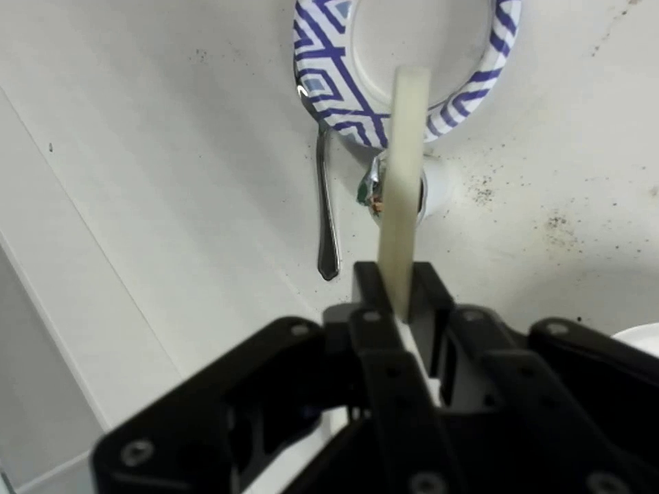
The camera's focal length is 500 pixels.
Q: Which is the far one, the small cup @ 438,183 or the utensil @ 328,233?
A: the utensil
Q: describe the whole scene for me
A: Looking down at a white surface scattered with dark specks, with a black gripper coming in from the bottom holding a long pale object. Beyond it are a white plate or bowl with a blue geometric rim, a metal utensil partly under that rim, and a small white container with a torn foil-like top. Part of another white round item shows at the right edge.
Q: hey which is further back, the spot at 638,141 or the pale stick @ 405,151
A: the spot at 638,141
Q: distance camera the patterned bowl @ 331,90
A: 13.7 inches
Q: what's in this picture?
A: A black gripper holds a pale stick-like object above a white surface with a blue-patterned plate or bowl, a metal utensil and a small cup-like container.
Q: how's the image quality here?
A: A bit soft, dim indoor light
